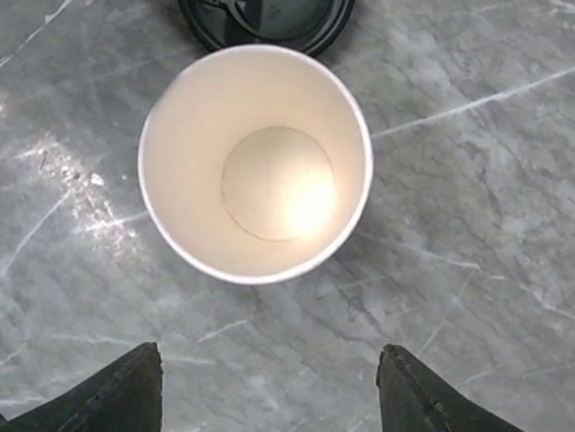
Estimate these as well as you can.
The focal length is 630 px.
Question: Along the gripper's pointing direction, would the white paper cup seen at x=256, y=146 lie beyond a 10 centimeters advance? Yes or no?
Answer: Yes.

Question: Should the jaws be shifted right to match up with the white paper cup seen at x=256, y=146? Yes or no?
Answer: No.

